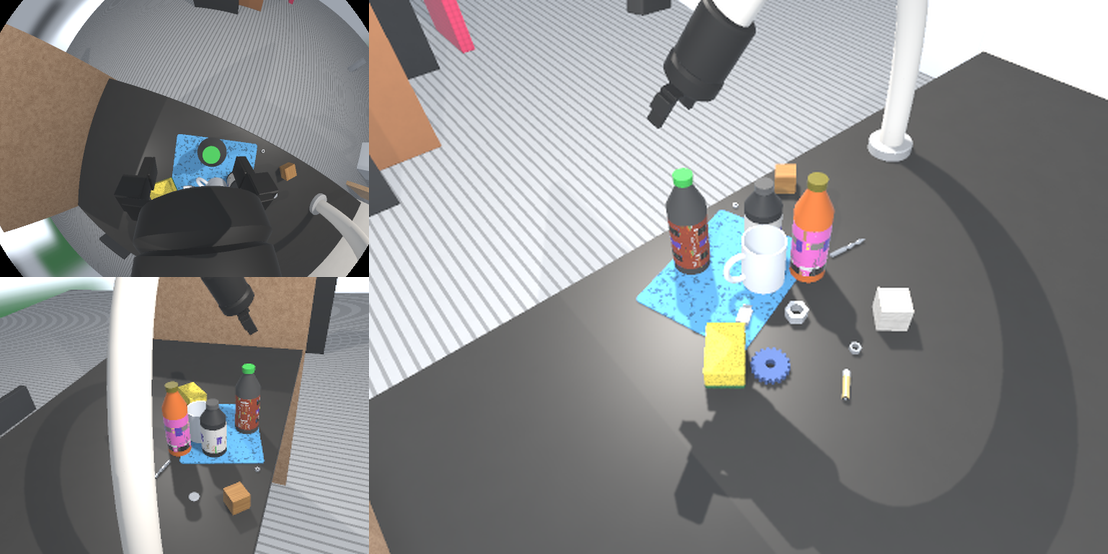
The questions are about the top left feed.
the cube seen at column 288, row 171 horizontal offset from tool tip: Right: 30.2 cm.
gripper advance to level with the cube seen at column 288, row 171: 12.9 cm.
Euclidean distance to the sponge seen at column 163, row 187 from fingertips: 31.3 cm.
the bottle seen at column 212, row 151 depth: 21.8 cm.
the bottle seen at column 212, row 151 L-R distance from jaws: Right: 3.6 cm.
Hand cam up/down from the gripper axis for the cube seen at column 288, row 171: Down.
